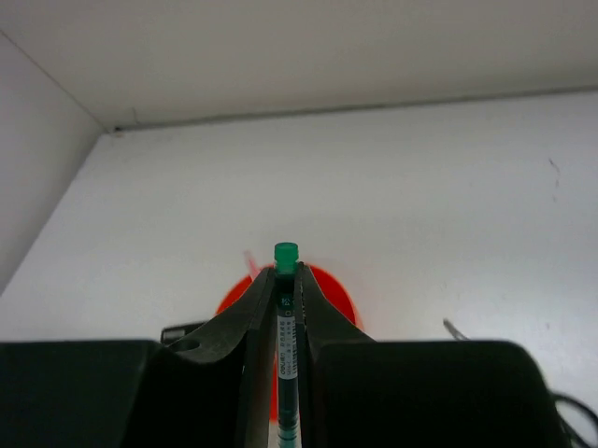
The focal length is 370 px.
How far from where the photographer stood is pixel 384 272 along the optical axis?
0.44 meters

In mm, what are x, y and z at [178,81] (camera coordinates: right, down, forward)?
(-218, -260, 658)

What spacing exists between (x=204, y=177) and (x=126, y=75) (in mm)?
249

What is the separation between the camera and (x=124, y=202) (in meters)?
0.67

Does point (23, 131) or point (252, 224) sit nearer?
point (252, 224)

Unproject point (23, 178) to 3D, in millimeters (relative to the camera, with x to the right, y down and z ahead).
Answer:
(-531, -92, 700)

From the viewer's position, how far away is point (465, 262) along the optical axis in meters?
0.42

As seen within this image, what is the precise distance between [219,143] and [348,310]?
0.45m

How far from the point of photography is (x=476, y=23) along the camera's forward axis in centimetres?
46.7

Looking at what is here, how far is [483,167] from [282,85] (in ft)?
1.12

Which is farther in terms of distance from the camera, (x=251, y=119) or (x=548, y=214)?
(x=251, y=119)

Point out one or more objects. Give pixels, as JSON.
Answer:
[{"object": "green-capped pen", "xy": [286, 345]}]

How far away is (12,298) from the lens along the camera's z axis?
0.63m

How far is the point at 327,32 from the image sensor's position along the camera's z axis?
1.706 feet

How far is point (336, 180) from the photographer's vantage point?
0.54m

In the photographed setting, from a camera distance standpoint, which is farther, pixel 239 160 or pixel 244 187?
pixel 239 160

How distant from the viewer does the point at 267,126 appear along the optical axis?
655 mm

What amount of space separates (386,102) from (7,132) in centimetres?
68.6
